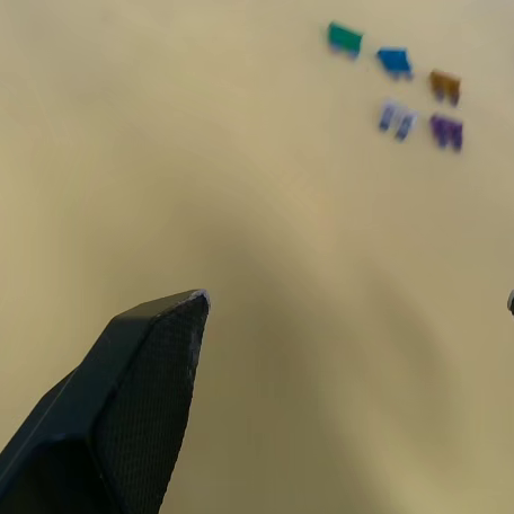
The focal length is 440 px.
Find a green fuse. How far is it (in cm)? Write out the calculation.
Position in the image: (342, 38)
Edge pixels: (328, 35), (359, 45)
Apparent span = √((359 − 328)² + (45 − 35)²) = 33 px
Real span ≈ 1.7 cm
Depth = focal length × real span / apparent span = 440 × 1.7 / 33 = 22.7 cm
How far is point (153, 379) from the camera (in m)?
0.07
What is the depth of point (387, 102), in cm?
22.6
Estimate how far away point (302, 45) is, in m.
0.22
